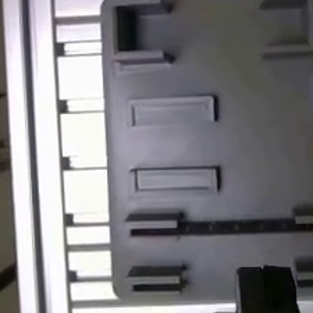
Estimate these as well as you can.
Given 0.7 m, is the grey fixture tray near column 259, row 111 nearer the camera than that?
Yes.
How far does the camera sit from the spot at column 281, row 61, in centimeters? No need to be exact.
35 cm.
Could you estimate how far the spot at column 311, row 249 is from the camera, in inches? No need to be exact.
14 in.
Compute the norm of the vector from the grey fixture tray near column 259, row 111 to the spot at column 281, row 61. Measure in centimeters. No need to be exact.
4 cm.
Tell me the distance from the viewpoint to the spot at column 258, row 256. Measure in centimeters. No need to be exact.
37 cm.
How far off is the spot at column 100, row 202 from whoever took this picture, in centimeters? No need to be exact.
39 cm.
